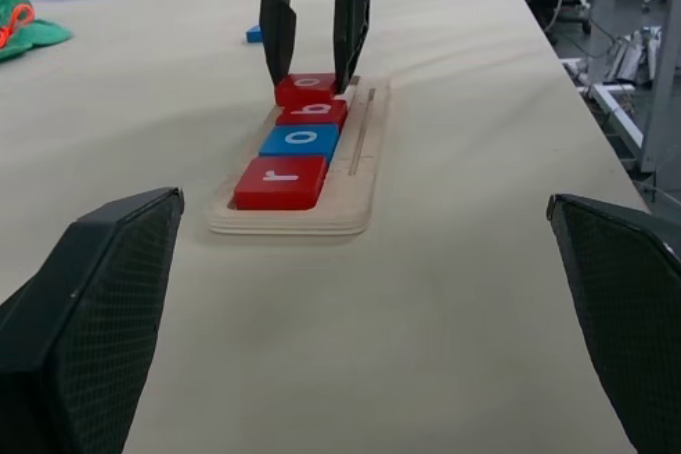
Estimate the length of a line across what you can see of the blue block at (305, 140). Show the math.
Actual span ~ 3.2 cm
Opposite edges: (267, 137), (336, 143)
Apparent span = sqrt((336 - 267)**2 + (143 - 137)**2) = 69 px
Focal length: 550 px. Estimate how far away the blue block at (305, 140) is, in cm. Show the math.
Depth = focal length * actual span / apparent span = 550 * 3.2 / 69 = 25.5 cm
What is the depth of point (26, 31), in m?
0.519
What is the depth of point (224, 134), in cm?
27.5
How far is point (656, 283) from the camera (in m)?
0.070
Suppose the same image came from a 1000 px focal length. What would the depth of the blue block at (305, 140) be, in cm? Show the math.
Depth = focal length * actual span / apparent span = 1000 * 3.2 / 69 = 46.4 cm
